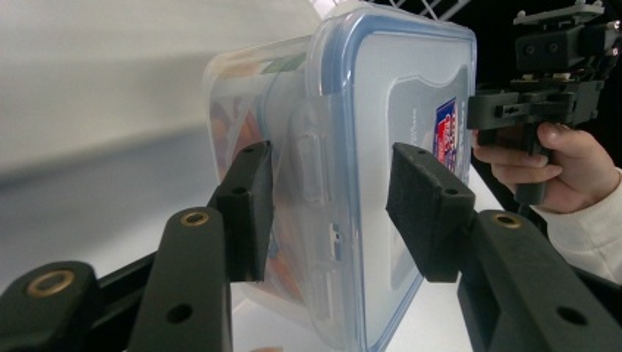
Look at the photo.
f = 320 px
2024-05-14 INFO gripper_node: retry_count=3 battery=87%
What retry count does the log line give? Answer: The log line gives a retry count of 3.
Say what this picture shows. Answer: A clear plastic container with a blue-edged lid sits between the dark jaws of a gripper, while a hand holds another device at the right.
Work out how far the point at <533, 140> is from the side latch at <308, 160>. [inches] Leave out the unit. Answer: 9.1
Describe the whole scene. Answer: A dark gripper reaches in from the bottom of the view, with its two jaws around a see-through plastic container that has a blue-rimmed lid and some orange contents. On the right, a hand coming out of a pale sleeve holds another dark mechanical device. The surfaces around the container are mostly white and grey, with a dark area at the upper right.
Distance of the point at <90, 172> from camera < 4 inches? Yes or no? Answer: No
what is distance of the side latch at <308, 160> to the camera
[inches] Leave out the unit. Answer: 4.0
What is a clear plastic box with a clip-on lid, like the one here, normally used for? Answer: It is normally used for storing food or other small items and keeping them sealed.
